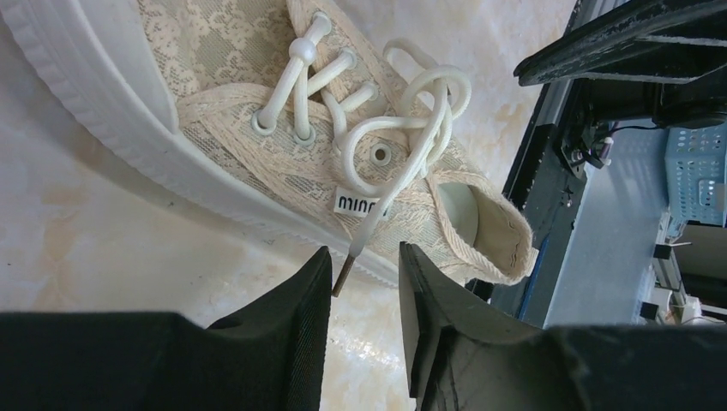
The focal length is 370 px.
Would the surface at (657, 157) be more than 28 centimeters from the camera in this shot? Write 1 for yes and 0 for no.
1
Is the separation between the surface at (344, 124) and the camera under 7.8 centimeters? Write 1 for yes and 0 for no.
0
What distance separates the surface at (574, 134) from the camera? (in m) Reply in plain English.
Relative to the camera, the surface at (574, 134) sits at a depth of 0.415 meters.
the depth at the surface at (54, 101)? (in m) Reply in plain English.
The surface at (54, 101) is at a depth of 0.129 meters.
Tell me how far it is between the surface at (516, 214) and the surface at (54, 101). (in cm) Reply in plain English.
The distance separating the surface at (516, 214) and the surface at (54, 101) is roughly 20.2 centimeters.
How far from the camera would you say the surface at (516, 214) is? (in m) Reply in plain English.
Relative to the camera, the surface at (516, 214) sits at a depth of 0.192 meters.
